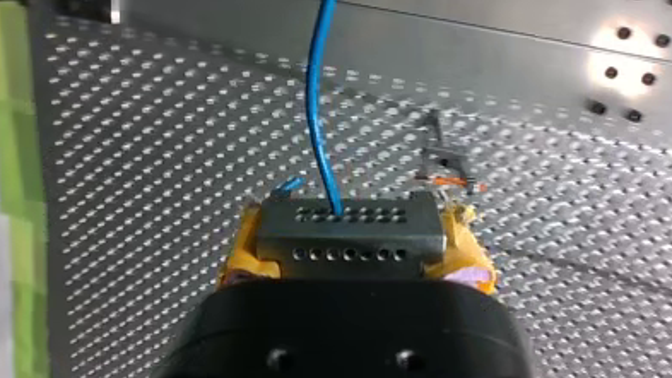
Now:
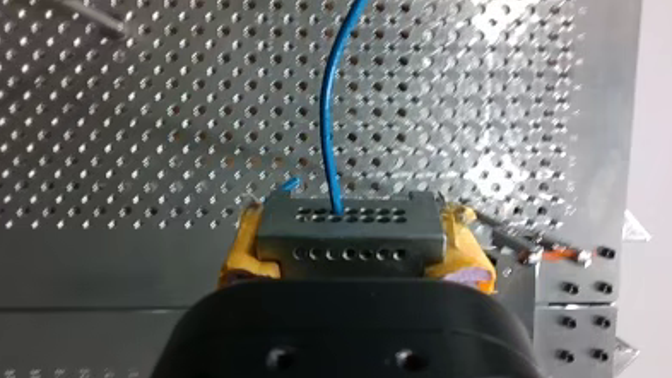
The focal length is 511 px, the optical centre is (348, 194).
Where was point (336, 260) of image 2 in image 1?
moved
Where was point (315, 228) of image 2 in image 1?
moved
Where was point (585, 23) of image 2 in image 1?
out of view
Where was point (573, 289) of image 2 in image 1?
out of view
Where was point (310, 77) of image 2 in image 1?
out of view
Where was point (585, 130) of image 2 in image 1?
out of view
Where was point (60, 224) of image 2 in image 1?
out of view
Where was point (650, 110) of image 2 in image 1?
out of view
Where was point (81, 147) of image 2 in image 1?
out of view
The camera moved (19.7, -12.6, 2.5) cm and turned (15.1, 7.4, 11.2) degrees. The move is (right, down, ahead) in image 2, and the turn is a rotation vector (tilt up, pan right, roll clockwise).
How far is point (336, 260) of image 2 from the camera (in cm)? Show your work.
In image 1: it moved, so can't triangulate
Depth by eye ≈ 12.0 cm
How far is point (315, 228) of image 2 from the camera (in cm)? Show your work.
In image 1: it moved, so can't triangulate
Depth by eye ≈ 12.0 cm
